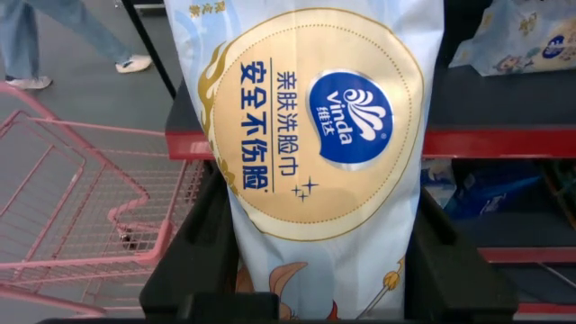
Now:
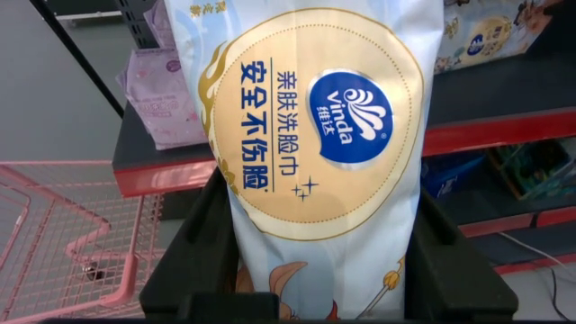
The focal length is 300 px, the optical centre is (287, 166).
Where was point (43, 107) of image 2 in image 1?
[106, 80]
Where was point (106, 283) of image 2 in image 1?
[140, 248]
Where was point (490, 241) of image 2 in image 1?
[534, 273]
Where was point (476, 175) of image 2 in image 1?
[528, 197]
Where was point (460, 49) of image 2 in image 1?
[534, 49]
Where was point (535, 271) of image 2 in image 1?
out of view
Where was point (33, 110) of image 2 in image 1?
[98, 82]
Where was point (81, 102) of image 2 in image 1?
[139, 79]
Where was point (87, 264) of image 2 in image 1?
[125, 230]
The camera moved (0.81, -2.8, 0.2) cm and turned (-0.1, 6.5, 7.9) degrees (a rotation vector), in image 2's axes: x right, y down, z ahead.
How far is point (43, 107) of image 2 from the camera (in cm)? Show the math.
In image 1: (106, 80)
Lens distortion: small
Without the rotation = (106, 80) rotated by (0.1, -6.5, -7.9) degrees = (44, 103)
Parallax in y = 103 − 107 = -4 px, too small to triangulate
Depth ≈ 180.7 cm
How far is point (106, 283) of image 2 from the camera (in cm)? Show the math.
In image 1: (140, 248)
Lens distortion: small
Without the rotation = (140, 248) rotated by (0.1, -6.5, -7.9) degrees = (109, 276)
Parallax in y = 276 − 283 = -7 px, too small to triangulate
Depth ≈ 111.2 cm
